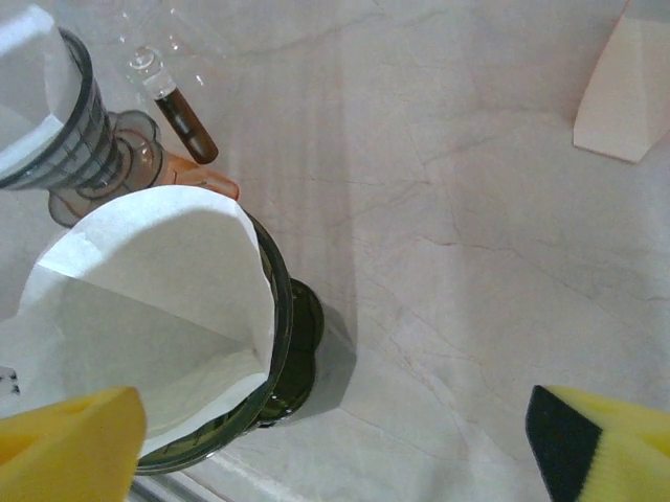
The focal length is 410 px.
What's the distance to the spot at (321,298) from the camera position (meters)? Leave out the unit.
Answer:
0.322
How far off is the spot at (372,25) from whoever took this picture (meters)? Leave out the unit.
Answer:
0.390
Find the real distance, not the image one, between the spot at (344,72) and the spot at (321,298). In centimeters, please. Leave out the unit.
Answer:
21.3
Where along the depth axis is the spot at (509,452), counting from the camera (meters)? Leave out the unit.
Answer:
0.264
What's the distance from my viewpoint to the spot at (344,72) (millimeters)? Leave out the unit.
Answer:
381
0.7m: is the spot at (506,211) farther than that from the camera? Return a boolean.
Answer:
false
